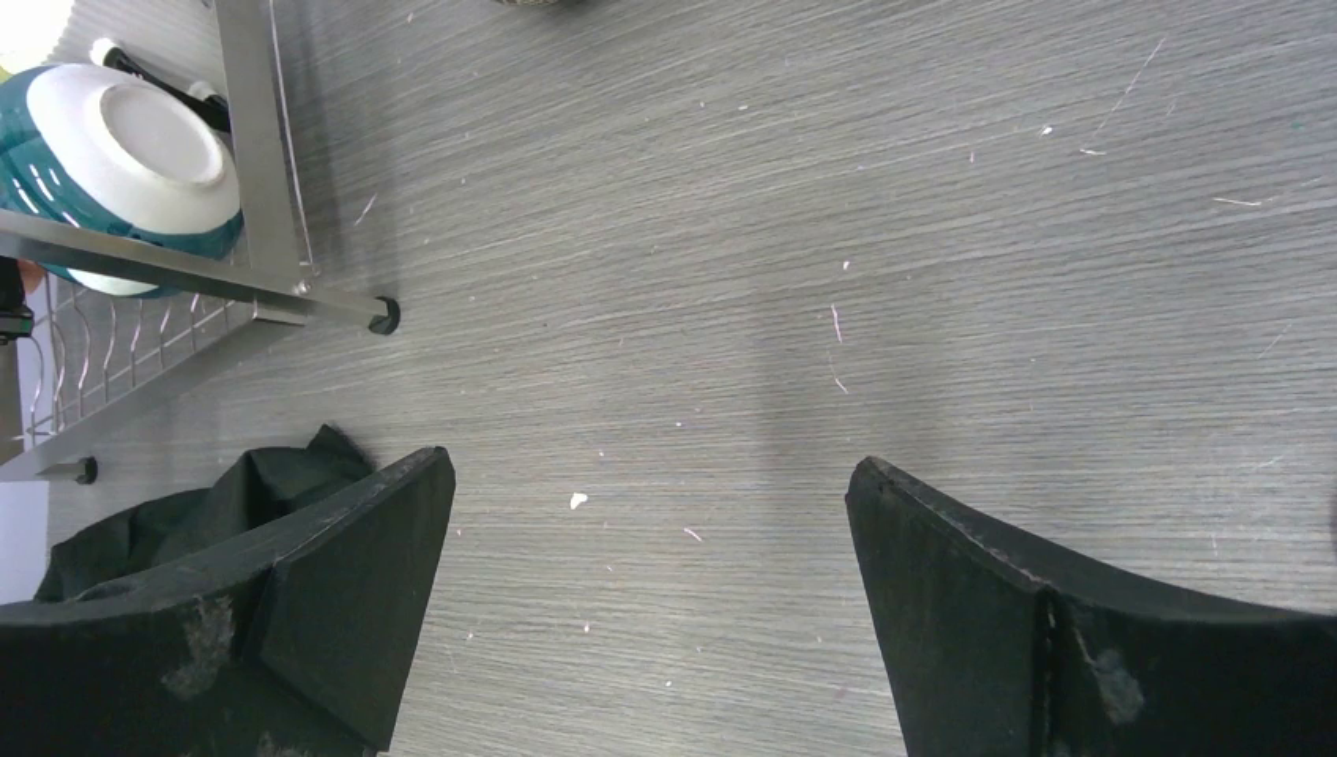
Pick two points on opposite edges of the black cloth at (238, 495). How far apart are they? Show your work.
Real size: about 21.2 cm
Endpoints: (43, 580), (353, 446)
Size in the image = sqrt((353 - 43)^2 + (580 - 446)^2) = 338 px
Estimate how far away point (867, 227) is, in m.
0.28
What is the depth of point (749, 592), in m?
0.30
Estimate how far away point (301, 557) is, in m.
0.09
